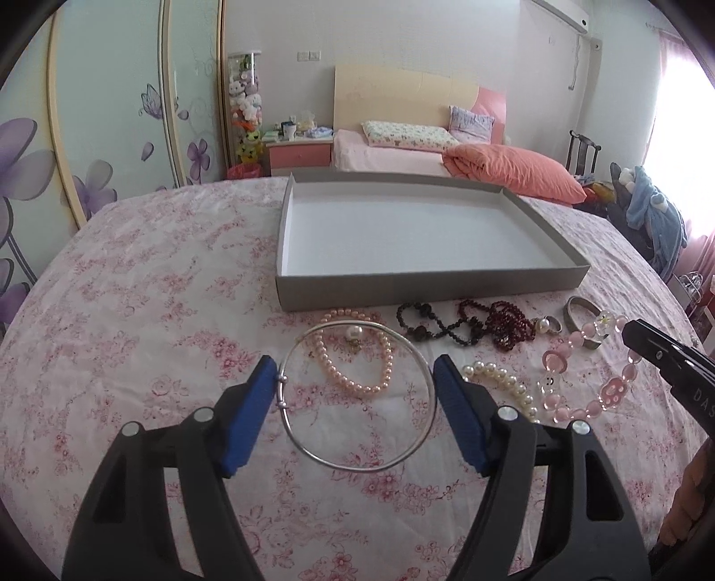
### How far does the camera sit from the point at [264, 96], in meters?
It's about 1.623 meters away.

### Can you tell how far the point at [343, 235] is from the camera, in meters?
Looks like 0.277 meters.

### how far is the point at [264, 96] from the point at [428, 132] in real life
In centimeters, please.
I get 127.2 centimeters.

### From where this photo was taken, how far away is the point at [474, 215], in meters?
Roughly 0.338 meters.

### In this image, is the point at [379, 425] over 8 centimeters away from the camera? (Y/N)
Y

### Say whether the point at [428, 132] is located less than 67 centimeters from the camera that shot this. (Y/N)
N

